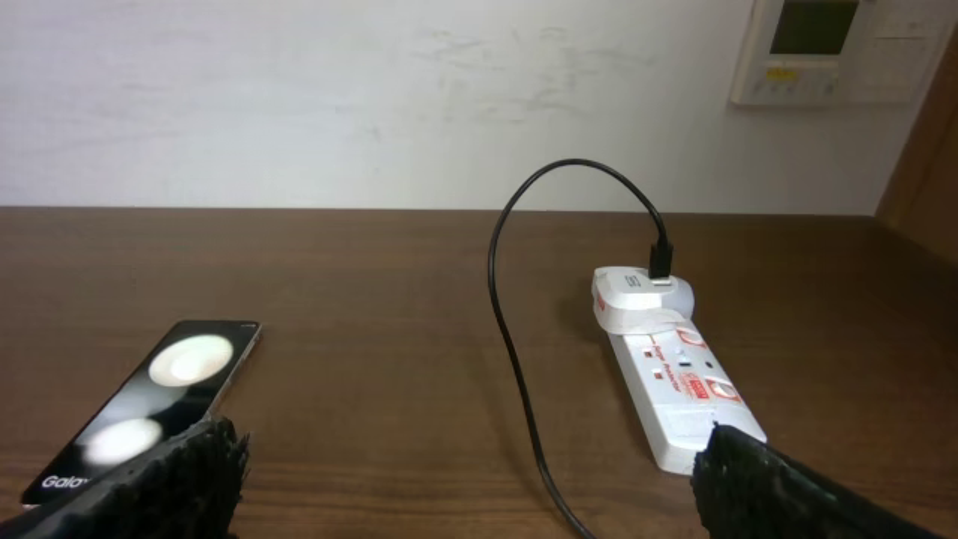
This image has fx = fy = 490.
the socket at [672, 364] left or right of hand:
right
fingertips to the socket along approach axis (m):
0.21
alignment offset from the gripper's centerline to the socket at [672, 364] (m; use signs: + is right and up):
0.14, -0.13
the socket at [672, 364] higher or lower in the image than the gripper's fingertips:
higher
